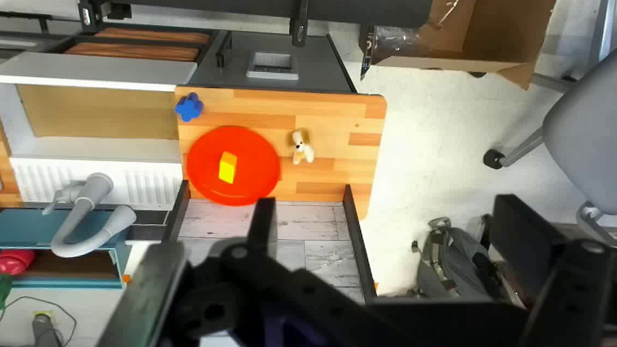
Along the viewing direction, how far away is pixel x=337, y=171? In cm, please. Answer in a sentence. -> I'd say 81 centimetres.
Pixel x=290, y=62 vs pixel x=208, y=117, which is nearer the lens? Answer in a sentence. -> Pixel x=208, y=117 is in front.
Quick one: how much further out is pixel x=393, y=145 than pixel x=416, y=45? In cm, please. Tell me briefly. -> Estimated 26 centimetres.
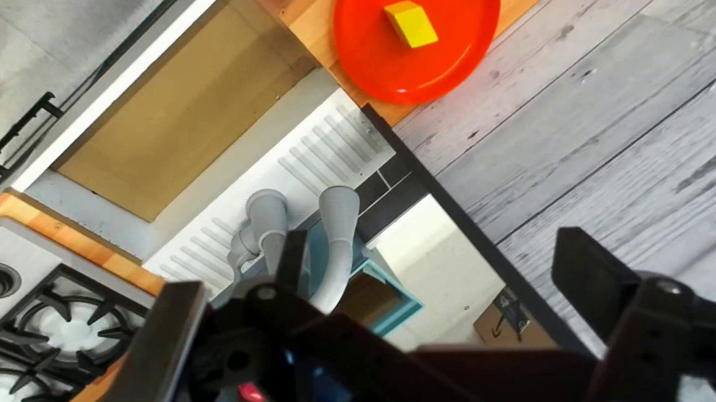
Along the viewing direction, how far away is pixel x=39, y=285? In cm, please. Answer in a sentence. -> I'd say 50 centimetres.
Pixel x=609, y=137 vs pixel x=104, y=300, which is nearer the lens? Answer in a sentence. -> Pixel x=609, y=137 is in front.
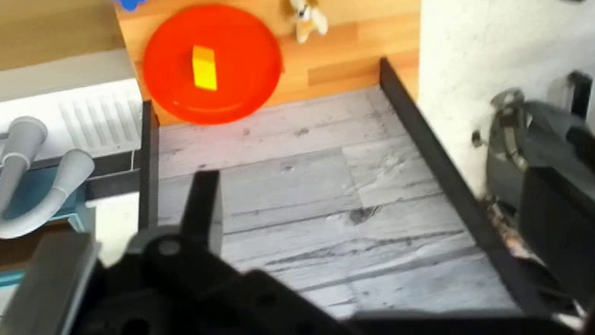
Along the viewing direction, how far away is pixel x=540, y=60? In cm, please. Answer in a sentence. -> I'd say 155 centimetres.
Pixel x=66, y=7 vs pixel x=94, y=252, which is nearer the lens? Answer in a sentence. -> Pixel x=94, y=252 is in front.
